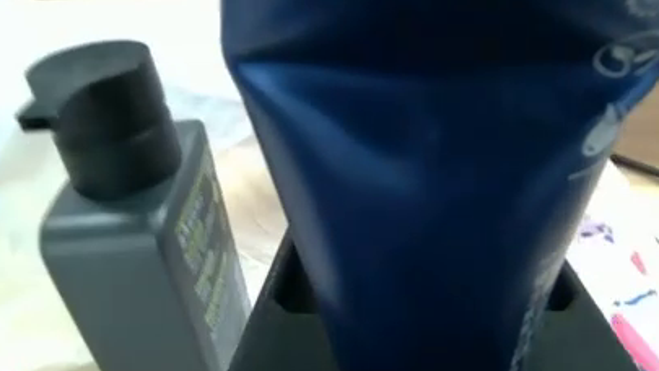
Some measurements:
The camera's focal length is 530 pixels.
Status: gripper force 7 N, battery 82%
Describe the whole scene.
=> A glossy dark blue tube or packet with pale markings fills much of the view, with the dark gripper partly visible behind it. A grey bottle with a black top and yellowish lettering is on the left. The background is bright and blurry, with a pale surface that has pink, purple and blue marks on the right.
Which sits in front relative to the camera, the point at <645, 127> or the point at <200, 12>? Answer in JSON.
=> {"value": "point at <200, 12>"}
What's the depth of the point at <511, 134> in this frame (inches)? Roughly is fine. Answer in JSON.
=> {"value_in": 2}
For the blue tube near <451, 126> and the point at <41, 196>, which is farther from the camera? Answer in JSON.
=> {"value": "point at <41, 196>"}
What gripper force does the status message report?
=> The reported gripper force is 7 N.
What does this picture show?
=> A shiny dark blue tube or packet is right in front of the camera, with a grey bottle with a black pump-style top to its left.
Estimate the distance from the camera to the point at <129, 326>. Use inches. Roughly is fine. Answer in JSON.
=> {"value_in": 6}
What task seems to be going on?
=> Picking up or moving a blue tube
